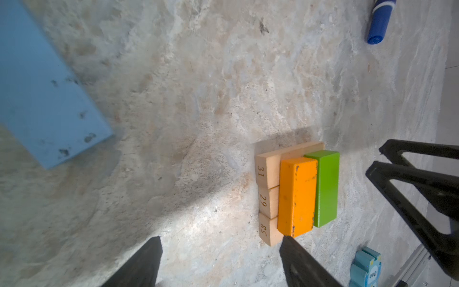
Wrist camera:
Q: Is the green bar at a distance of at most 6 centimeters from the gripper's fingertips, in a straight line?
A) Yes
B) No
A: B) No
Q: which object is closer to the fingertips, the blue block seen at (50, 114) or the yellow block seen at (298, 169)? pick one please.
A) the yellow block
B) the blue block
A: A) the yellow block
